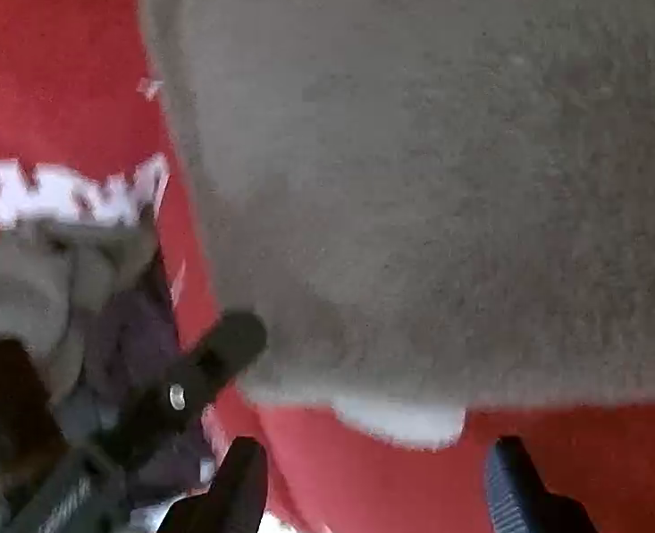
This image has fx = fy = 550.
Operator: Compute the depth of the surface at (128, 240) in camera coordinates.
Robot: about 31.1 inches
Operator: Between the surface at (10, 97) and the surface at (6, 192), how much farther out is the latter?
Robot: about 7.5 inches
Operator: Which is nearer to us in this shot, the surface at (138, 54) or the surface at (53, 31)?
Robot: the surface at (53, 31)
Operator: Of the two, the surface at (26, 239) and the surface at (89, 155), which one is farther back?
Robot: the surface at (26, 239)
